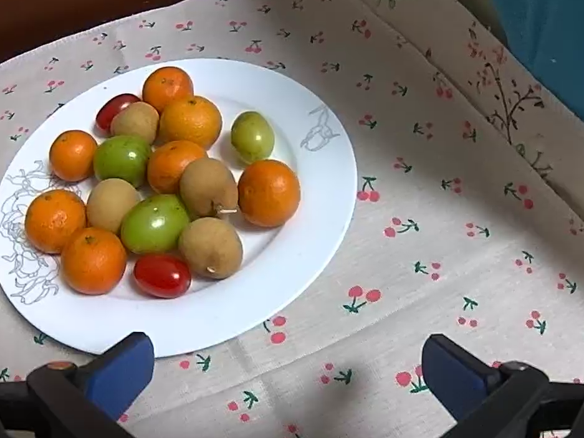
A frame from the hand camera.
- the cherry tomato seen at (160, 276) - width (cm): 1.9
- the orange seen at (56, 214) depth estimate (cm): 20.5
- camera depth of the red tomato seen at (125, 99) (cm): 26.2
